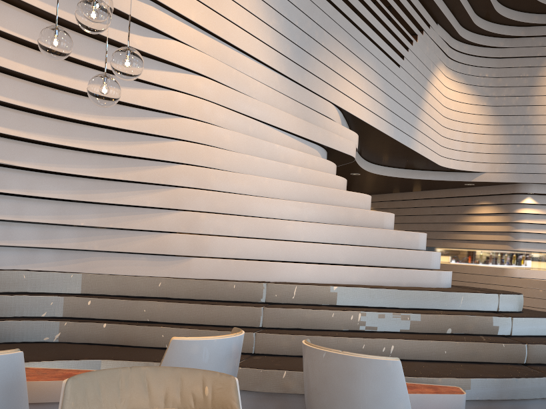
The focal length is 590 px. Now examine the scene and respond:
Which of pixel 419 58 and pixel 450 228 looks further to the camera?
pixel 450 228

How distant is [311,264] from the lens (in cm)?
496

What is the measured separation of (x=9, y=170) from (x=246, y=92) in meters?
2.16

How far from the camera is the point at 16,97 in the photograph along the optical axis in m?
3.74

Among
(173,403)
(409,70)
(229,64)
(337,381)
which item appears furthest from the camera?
(409,70)

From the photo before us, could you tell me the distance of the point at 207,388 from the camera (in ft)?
6.25

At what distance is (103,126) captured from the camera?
4316 mm

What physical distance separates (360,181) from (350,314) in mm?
8020

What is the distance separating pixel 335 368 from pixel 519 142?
9.87 m

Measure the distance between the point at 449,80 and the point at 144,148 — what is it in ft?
26.3

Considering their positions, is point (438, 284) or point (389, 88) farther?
point (389, 88)

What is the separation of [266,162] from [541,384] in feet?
9.29

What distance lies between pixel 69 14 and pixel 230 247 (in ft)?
6.73

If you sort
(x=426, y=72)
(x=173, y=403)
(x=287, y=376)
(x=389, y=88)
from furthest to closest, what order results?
(x=426, y=72)
(x=389, y=88)
(x=287, y=376)
(x=173, y=403)

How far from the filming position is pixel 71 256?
4.44 metres

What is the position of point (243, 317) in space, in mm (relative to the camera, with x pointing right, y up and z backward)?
(-227, -876, -4500)

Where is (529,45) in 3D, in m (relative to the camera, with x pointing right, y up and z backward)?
(4.75, 2.93, -11.26)

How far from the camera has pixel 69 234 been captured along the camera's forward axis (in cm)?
439

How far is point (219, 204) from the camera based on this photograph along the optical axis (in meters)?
4.77

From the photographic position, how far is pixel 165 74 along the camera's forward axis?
14.7 feet

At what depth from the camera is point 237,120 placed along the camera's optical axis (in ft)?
16.9

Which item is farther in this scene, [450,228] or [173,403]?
[450,228]

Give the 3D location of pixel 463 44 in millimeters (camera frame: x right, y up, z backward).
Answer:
(3518, 2952, -11247)
